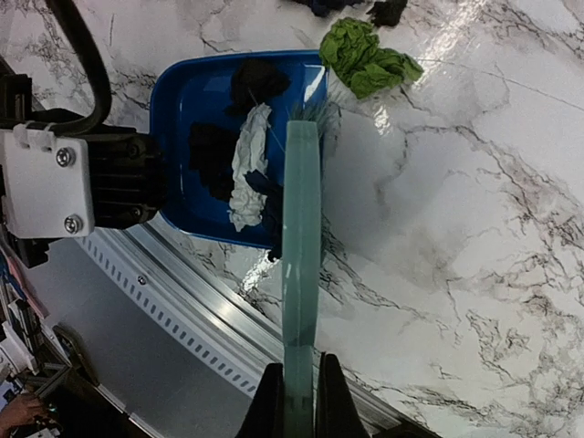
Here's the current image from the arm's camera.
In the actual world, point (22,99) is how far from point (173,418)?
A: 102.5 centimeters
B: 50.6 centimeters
B
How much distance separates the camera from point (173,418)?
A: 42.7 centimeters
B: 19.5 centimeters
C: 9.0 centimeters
A
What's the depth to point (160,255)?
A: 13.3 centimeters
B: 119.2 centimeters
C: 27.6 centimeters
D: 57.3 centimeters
C
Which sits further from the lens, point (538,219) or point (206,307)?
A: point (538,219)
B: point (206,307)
B
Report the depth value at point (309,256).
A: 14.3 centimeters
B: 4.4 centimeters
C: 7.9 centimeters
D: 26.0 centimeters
C
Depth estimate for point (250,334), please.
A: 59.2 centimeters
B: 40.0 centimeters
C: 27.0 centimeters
C
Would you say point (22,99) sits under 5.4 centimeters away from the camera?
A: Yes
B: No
B
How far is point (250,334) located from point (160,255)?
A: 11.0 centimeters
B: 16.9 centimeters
A
